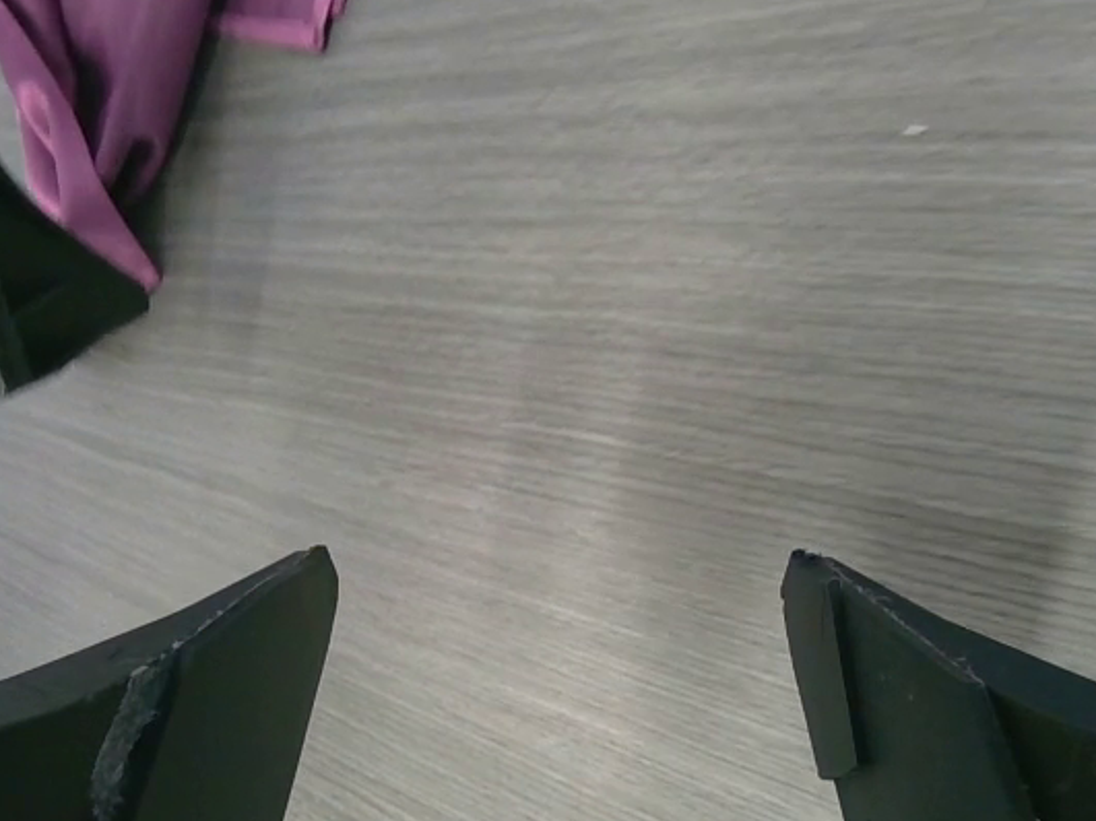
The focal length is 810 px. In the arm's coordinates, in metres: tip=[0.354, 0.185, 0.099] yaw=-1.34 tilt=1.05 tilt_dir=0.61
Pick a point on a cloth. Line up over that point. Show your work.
Cloth: pixel (95, 58)
Where the gripper would land: (728, 563)
Gap right in the picture ≈ -0.292 m
Gap up in the picture ≈ 0.221 m
Picture right, in the arm's axes = (cos(yaw), sin(yaw)) = (cos(-1.34), sin(-1.34)) = (0.229, -0.973)
Picture up, in the arm's axes = (-sin(yaw), cos(yaw)) = (0.973, 0.229)
Move = gap right × picture right + gap up × picture up = -0.292 × (0.229, -0.973) + 0.221 × (0.973, 0.229) = (0.148, 0.335) m
Goal = tip + move = (0.354, 0.185) + (0.148, 0.335) = (0.502, 0.520) m
Length of the move = √(0.148² + 0.335²) = 0.366 m
Already lined up (within 0.02 m)? 0.366 ≥ 0.02, so no
